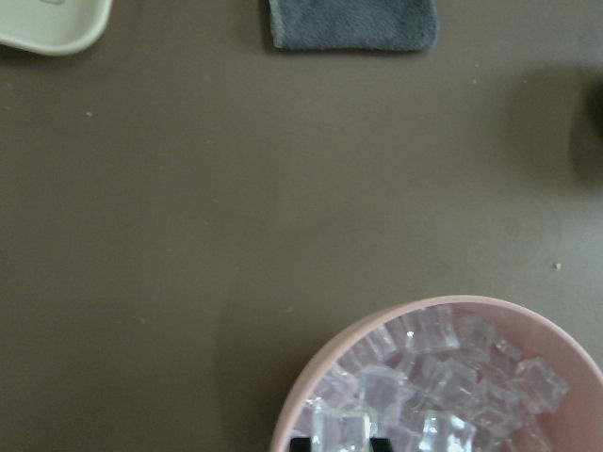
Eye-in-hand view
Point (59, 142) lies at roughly 270 mm from the camera.
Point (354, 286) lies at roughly 307 mm from the camera.
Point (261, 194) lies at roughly 296 mm from the camera.
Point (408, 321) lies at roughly 244 mm from the camera.
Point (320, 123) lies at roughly 308 mm from the camera.
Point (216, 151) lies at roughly 291 mm from the camera.
